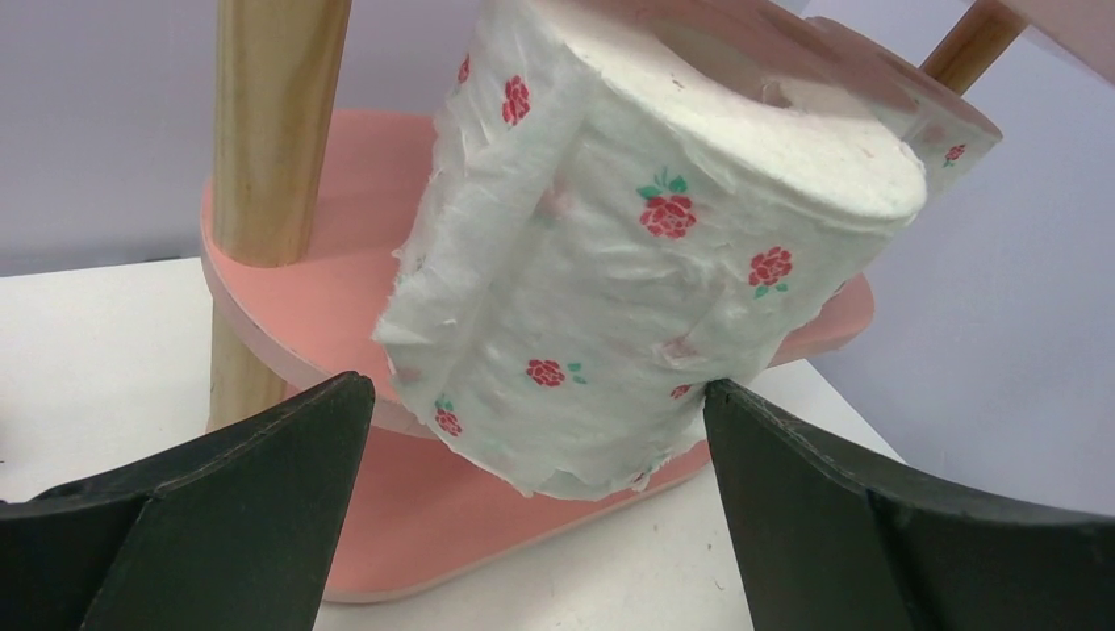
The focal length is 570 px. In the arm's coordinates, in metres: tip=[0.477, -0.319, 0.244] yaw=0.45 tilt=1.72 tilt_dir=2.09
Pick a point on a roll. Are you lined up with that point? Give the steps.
Roll: at (671, 187)
Spot straight below the gripper: (534, 387)
Gap right in the image ≈ -0.003 m
Gap up in the image ≈ -0.013 m (measured parallel to the ground, though from here the point appears above the landing spot)
Image right, in the arm's axes = (cos(yaw), sin(yaw)) = (cos(0.45), sin(0.45)) = (0.900, 0.435)
Image up, in the arm's axes = (-sin(yaw), cos(yaw)) = (-0.435, 0.900)
Move = gap right · image right + gap up · image up = -0.003 · (0.900, 0.435) + (-0.013) · (-0.435, 0.900) = (0.003, -0.013) m
New position = tip + move = (0.477, -0.319) + (0.003, -0.013) = (0.480, -0.332) m
Length of the move = √(0.003² + (-0.013)²) = 0.013 m
Lined up (within 0.02 m)? 0.013 < 0.02, so yes
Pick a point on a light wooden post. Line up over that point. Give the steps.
Light wooden post: at (280, 36)
Spot straight below the gripper: (534, 387)
Gap right in the image ≈ -0.085 m
Gap up in the image ≈ 0.044 m
Image right, in the arm's axes = (cos(yaw), sin(yaw)) = (cos(0.45), sin(0.45)) = (0.900, 0.435)
Image up, in the arm's axes = (-sin(yaw), cos(yaw)) = (-0.435, 0.900)
Move = gap right · image right + gap up · image up = -0.085 · (0.900, 0.435) + 0.044 · (-0.435, 0.900) = (-0.096, 0.003) m
New position = tip + move = (0.477, -0.319) + (-0.096, 0.003) = (0.381, -0.316) m
Length of the move = √((-0.096)² + 0.003²) = 0.096 m
Lined up already (within 0.02 m)? 0.096 ≥ 0.02, so no
